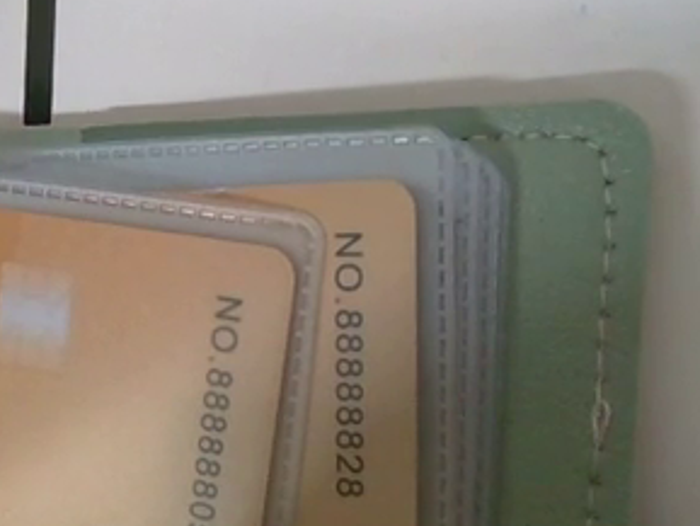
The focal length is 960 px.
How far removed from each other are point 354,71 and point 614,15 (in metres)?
0.02

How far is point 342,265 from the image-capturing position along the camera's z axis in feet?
0.30

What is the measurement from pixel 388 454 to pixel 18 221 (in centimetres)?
4.5

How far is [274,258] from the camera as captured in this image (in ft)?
0.30

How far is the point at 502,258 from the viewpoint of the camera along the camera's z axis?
9.1 centimetres

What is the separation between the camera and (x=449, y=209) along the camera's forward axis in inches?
3.59

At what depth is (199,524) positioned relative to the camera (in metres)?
0.09

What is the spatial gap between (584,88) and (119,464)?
57 millimetres

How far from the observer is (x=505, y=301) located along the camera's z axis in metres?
0.09

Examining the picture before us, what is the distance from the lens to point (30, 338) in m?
0.10

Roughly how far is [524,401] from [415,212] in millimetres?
20

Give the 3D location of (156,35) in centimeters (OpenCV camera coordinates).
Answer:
(-2.1, -2.5, 10.5)

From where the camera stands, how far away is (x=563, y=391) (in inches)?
3.52

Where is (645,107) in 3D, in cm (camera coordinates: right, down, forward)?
(2.6, -1.4, 9.2)

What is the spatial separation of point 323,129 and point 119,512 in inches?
1.72

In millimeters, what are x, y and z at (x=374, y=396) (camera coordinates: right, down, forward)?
(2, 12, 90)

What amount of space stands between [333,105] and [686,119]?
0.108 ft

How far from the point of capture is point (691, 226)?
0.298 feet
